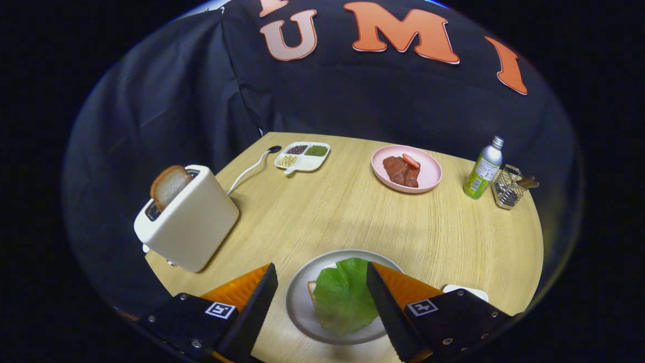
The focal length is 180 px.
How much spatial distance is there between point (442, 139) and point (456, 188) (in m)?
0.266

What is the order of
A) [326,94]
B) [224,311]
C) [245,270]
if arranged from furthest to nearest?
[326,94] → [245,270] → [224,311]

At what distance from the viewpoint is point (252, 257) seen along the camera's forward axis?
1.011ft

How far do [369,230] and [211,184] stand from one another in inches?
12.96

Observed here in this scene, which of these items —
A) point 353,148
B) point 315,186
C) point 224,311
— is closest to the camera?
point 224,311

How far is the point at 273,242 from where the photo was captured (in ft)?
1.098

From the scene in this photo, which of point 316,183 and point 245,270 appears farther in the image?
point 316,183

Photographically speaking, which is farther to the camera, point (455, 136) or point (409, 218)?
point (455, 136)

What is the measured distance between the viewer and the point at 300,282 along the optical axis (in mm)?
245

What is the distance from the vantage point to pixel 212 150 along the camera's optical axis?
86.3 cm

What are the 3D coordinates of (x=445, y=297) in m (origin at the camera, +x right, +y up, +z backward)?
(0.068, -0.070, -0.059)

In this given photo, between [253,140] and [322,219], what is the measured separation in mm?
841

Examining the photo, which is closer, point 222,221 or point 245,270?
point 245,270

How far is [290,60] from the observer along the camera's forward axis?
2.014 ft

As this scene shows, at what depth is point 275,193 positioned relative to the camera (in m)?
0.454

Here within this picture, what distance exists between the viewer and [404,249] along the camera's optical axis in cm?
28.8

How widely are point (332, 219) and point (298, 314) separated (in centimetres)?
22.6

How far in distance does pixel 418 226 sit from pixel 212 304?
0.370 metres

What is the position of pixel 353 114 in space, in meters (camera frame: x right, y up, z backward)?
(0.129, 0.318, -0.689)

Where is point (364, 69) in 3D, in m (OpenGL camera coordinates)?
(0.149, 0.466, -0.516)

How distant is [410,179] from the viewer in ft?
1.358

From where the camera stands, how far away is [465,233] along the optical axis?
11.08 inches

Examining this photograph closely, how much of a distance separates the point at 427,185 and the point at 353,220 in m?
0.225
